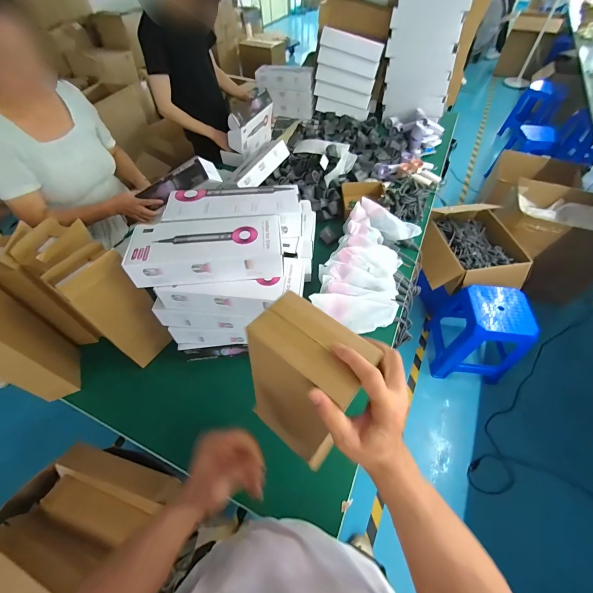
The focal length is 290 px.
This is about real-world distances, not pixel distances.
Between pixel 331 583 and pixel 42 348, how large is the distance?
1.001 metres

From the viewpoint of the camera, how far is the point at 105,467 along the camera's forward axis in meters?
1.111

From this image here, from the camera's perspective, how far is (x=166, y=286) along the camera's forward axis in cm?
69.1

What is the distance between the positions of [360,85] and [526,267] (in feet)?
4.795

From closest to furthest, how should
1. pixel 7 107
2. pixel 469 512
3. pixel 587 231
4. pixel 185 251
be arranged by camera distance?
pixel 185 251
pixel 7 107
pixel 469 512
pixel 587 231

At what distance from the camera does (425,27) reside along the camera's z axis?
1.500 m

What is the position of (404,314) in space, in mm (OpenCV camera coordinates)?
(406, 68, 1079)

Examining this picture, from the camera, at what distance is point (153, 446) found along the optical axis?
1.058m

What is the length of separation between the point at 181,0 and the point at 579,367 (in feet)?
8.093

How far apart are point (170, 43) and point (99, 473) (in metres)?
1.777

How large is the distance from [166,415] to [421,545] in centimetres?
100.0

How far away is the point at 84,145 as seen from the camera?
102.7 centimetres

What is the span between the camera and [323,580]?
1.012ft

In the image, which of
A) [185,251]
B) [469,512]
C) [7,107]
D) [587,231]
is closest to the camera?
[185,251]

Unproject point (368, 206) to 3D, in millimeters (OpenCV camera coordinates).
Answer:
(302, -376, 1197)

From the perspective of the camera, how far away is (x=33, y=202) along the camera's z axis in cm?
90.2

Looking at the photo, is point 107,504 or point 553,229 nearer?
point 107,504

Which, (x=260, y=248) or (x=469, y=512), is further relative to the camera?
(x=469, y=512)

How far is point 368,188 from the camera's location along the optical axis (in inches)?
56.14

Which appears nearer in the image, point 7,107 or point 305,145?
point 7,107

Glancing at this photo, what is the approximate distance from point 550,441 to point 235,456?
77.31 inches

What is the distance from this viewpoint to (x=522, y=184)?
1938 mm

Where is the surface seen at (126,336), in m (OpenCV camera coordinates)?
(-0.530, 0.124, 0.895)
